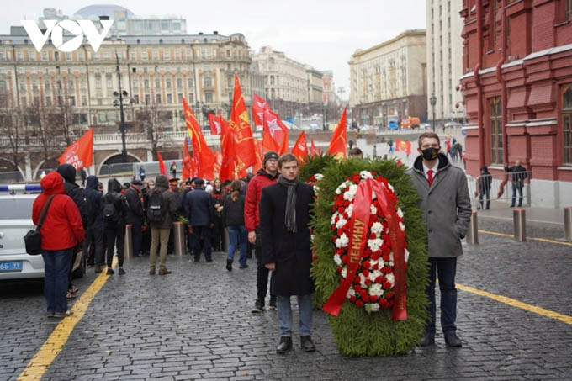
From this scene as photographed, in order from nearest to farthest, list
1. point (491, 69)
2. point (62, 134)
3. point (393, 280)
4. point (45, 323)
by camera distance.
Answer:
point (393, 280) < point (45, 323) < point (491, 69) < point (62, 134)

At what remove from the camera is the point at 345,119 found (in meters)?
17.8

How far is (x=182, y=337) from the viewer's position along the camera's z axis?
291 inches

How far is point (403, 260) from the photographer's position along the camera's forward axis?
6.20 metres

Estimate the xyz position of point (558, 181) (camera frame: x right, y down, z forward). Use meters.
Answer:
(8.09, -0.27, 20.80)

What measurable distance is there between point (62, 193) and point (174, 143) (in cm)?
6641

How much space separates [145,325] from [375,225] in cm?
330

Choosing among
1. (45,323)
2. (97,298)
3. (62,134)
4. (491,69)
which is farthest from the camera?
(62,134)

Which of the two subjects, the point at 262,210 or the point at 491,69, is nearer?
the point at 262,210

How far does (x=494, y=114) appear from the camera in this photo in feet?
82.3

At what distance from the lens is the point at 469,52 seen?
2711cm

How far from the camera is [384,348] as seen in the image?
6.31 m

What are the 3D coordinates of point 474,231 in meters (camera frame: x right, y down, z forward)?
(4.00, 0.88, 14.92)

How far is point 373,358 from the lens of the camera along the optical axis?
6297 millimetres

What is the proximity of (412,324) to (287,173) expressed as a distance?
183 centimetres

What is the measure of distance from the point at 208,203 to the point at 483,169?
543 inches

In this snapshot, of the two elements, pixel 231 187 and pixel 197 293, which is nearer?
pixel 197 293

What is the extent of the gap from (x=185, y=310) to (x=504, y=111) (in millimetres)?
17487

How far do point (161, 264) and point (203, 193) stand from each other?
2.27m

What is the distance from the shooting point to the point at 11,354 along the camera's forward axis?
275 inches

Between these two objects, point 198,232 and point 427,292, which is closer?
point 427,292

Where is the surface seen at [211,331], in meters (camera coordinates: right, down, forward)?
(-0.81, 1.54, 7.62)

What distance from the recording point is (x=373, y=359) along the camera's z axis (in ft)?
20.6
